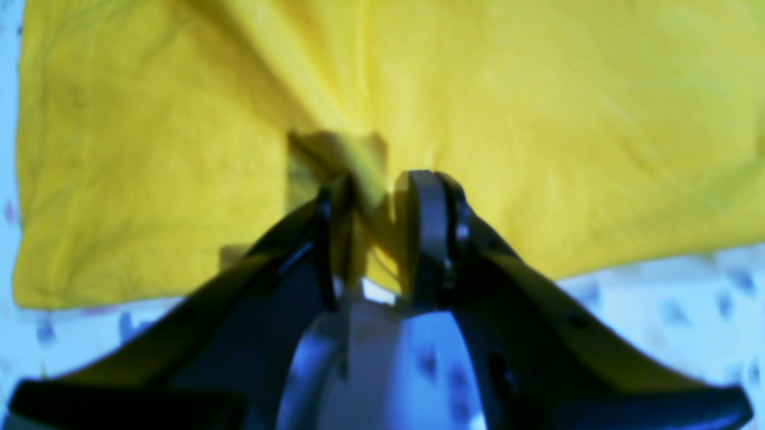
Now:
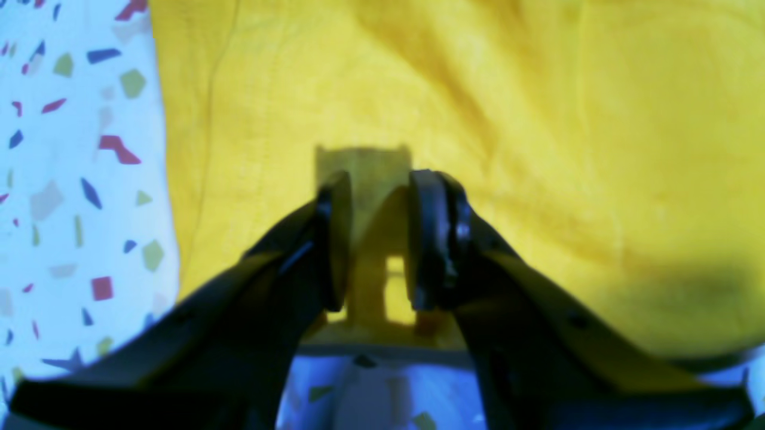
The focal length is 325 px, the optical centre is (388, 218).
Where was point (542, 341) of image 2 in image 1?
on the gripper
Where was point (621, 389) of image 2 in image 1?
on the gripper
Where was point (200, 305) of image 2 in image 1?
on the gripper
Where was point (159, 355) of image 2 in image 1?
on the gripper
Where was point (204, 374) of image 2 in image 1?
on the gripper
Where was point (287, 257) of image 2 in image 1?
on the gripper
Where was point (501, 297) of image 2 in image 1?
on the gripper
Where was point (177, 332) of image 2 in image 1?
on the gripper
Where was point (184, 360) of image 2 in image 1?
on the gripper
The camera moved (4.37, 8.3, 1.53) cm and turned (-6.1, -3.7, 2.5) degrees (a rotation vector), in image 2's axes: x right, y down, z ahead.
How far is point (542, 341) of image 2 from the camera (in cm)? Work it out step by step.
Match in image 1: it moves with the camera, so can't triangulate
Depth ≈ 6.0 cm
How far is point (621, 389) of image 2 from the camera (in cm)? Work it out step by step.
Match in image 1: it moves with the camera, so can't triangulate
Depth ≈ 4.6 cm
